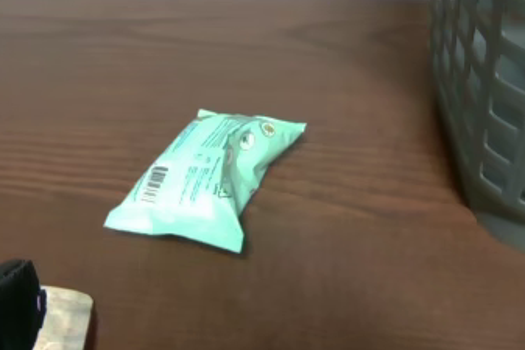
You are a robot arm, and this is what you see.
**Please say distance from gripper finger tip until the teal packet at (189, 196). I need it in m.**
0.205 meters.

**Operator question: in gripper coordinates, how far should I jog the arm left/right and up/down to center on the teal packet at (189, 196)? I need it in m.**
Left: 0.052 meters, down: 0.101 meters.

